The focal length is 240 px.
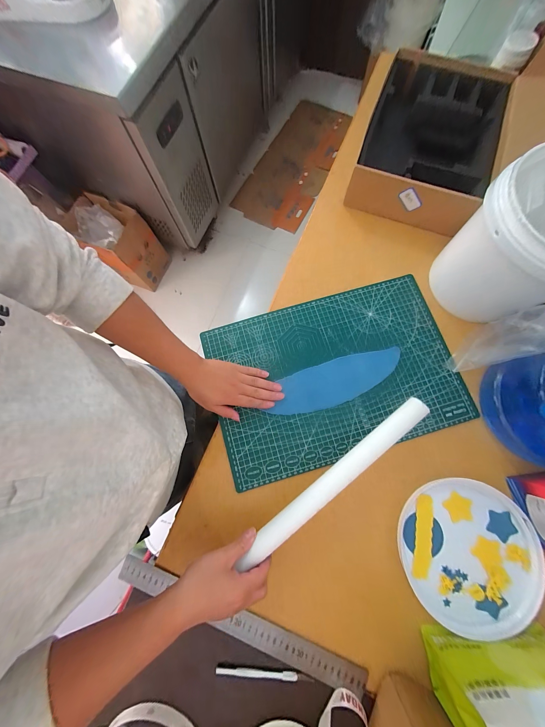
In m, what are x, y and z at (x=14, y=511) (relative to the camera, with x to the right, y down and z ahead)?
(-0.171, 0.098, 0.157)

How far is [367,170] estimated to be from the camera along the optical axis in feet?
1.444

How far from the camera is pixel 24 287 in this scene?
0.702ft

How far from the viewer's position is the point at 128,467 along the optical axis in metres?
0.234

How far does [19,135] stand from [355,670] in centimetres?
168.2

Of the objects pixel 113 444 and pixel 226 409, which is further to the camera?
pixel 226 409

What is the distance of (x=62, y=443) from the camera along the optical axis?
18.1cm

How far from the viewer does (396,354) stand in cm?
44.5

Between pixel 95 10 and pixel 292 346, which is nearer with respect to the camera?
pixel 292 346

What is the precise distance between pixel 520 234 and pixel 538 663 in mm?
528

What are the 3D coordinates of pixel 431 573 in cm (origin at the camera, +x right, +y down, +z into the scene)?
(24.4, 32.2, 36.5)

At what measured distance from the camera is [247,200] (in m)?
1.447

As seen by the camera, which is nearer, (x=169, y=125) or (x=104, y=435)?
(x=104, y=435)

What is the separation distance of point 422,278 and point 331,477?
1.404 feet

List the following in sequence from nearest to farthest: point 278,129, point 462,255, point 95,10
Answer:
1. point 462,255
2. point 95,10
3. point 278,129

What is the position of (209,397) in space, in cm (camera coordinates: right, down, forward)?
(-10.3, 5.6, 38.7)

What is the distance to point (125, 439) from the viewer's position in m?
0.234

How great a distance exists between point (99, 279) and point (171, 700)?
0.589 metres

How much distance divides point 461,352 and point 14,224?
616 mm

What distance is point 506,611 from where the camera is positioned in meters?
0.348

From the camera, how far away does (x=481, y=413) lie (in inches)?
16.65

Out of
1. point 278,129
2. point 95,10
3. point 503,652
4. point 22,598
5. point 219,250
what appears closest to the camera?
point 22,598

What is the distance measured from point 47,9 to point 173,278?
88.3 cm
